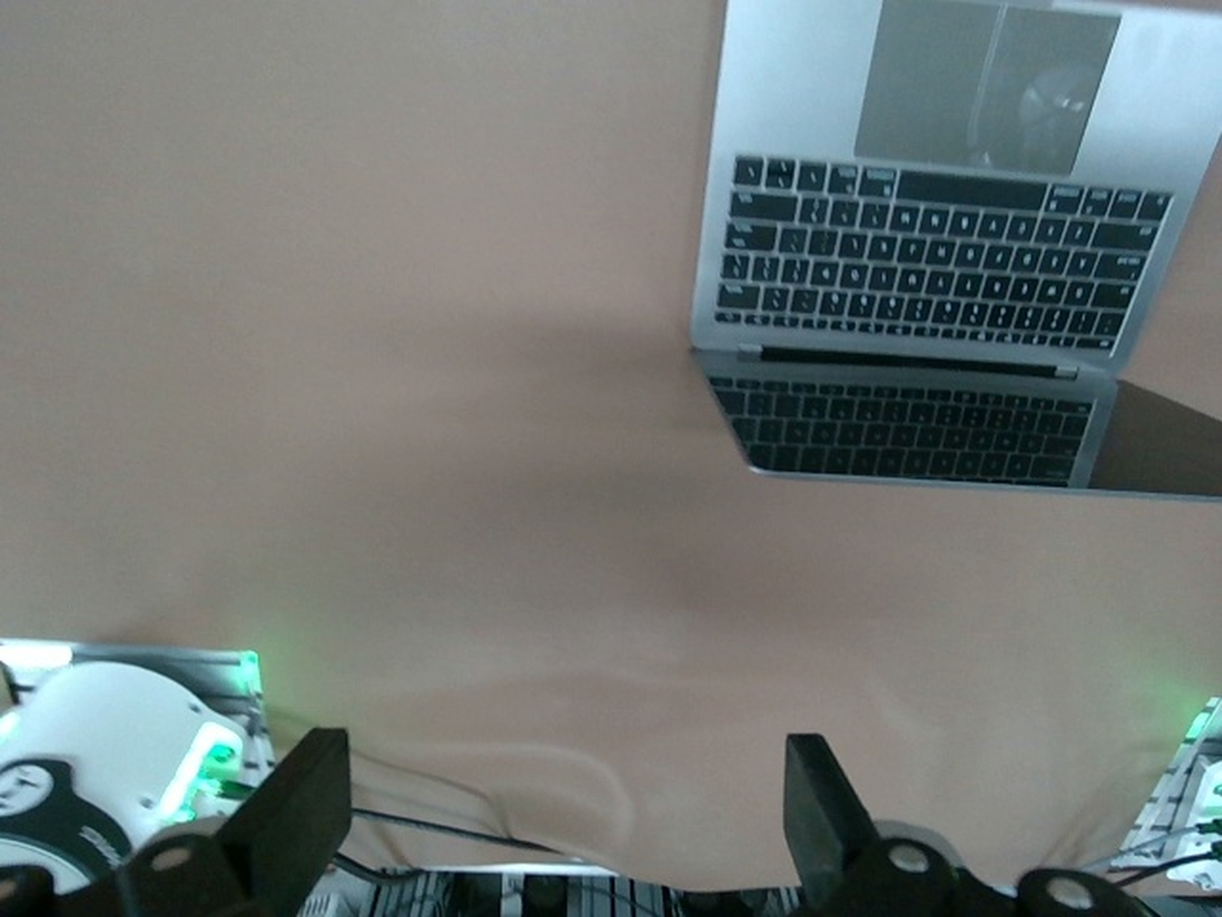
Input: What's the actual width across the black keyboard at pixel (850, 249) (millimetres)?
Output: Approximately 98 millimetres.
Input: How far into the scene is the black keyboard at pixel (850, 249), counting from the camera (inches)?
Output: Roughly 18.0 inches from the viewpoint.
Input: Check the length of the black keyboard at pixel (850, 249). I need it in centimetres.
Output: Roughly 27.0 centimetres at its longest.
